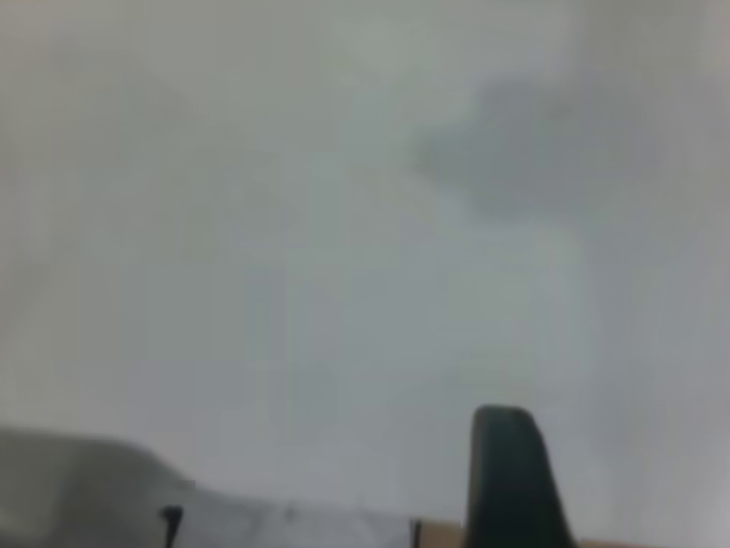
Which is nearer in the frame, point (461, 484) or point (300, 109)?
point (300, 109)

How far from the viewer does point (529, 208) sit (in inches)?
16.19

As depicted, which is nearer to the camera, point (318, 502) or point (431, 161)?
point (431, 161)

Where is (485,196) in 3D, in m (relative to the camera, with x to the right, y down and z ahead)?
(0.054, -0.035, 0.411)

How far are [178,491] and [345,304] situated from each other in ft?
0.433

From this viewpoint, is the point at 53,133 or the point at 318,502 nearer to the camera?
the point at 53,133

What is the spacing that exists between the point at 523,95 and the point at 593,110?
0.031 meters

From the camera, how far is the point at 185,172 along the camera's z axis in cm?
41.8

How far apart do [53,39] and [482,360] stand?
0.244 metres

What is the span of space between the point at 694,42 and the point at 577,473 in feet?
0.667

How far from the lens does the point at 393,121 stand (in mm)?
405

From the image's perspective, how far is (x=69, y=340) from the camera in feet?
1.461

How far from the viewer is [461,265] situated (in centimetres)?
42.1

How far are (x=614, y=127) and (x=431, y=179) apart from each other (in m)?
0.081

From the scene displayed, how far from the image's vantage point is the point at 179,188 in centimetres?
42.0

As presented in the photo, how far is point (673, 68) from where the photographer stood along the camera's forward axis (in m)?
0.391

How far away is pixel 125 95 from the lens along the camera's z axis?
41.0 cm

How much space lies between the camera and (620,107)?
0.396 m

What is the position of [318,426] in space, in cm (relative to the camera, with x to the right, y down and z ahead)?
(-2.3, 7.5, 44.8)

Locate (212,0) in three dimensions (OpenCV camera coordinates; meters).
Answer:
(-0.066, -0.119, 0.395)

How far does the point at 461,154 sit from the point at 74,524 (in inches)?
10.83
